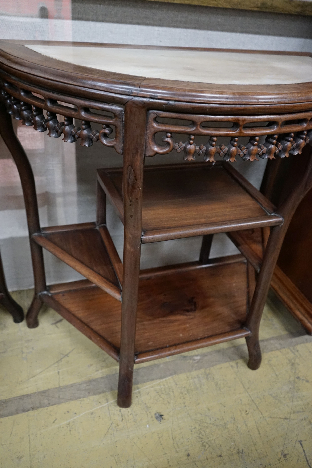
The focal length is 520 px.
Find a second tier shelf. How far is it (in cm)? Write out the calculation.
Location: (192, 200)
Opposite edges: (105, 193), (274, 207)
Apparent size = sqrt((274 - 105)**2 + (207 - 193)**2) = 170 px
True size ~ 44.0 cm
Depth = focal length * true size / apparent size = 520 * 44.0 / 170 = 134.6 cm
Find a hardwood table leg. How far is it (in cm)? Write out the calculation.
Location: (131, 241)
Opposite edges: (126, 405), (135, 99)
Apparent size = sqrt((135 - 126)**2 + (405 - 99)**2) = 306 px
True size ~ 68.7 cm
Depth = focal length * true size / apparent size = 520 * 68.7 / 306 = 116.7 cm
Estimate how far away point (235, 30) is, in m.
1.533
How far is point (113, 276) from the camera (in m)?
1.410
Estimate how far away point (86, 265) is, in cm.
142.9
